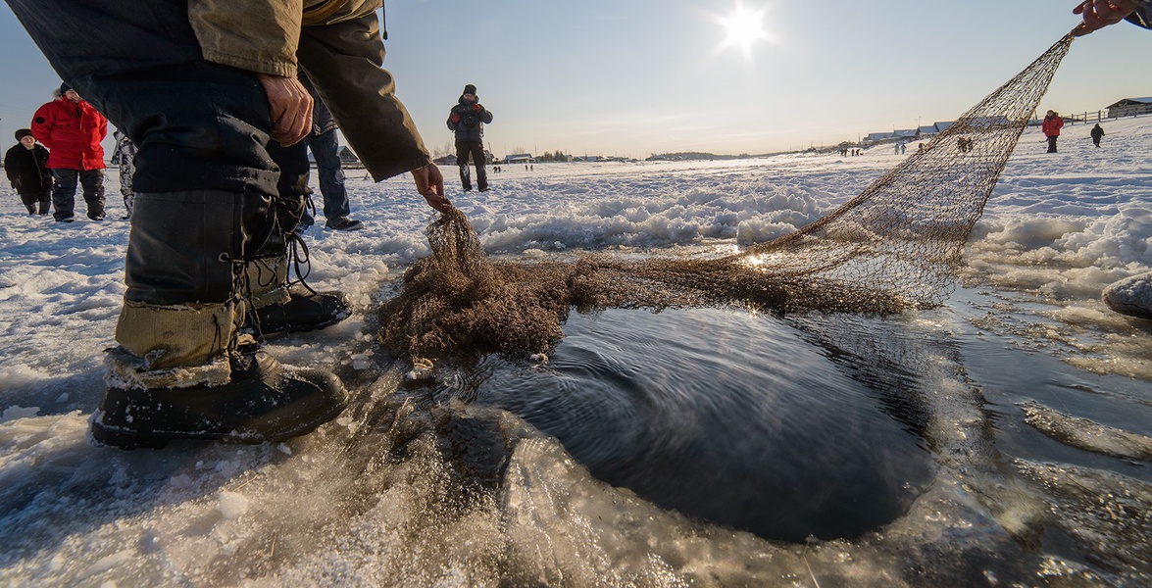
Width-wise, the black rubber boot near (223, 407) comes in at 11.2 cm.
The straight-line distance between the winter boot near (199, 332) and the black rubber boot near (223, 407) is 10.7 cm.
